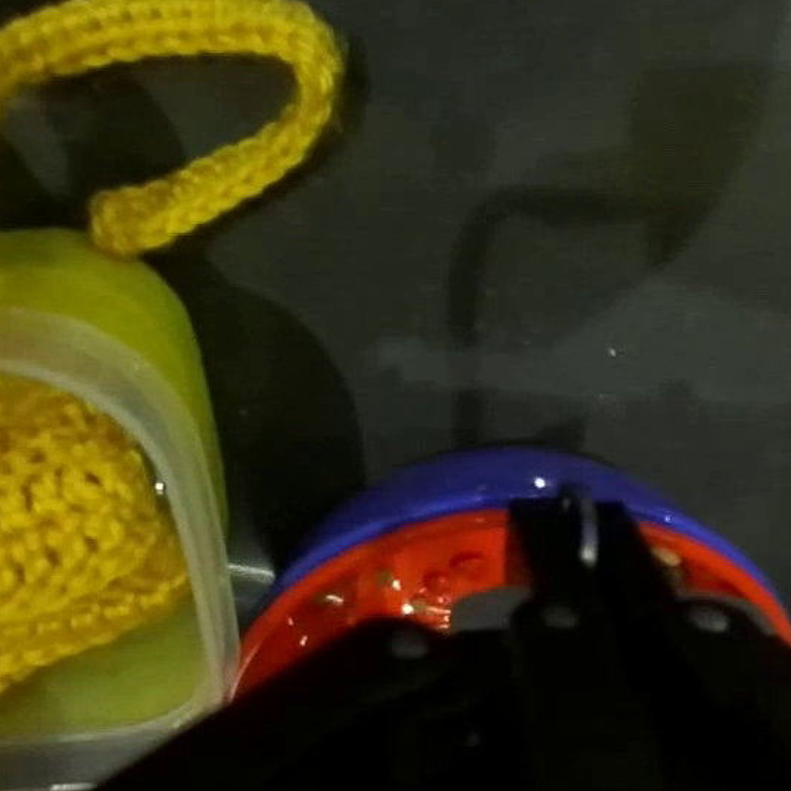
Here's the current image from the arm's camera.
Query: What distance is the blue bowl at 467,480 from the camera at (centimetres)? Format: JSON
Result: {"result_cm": 24.0}
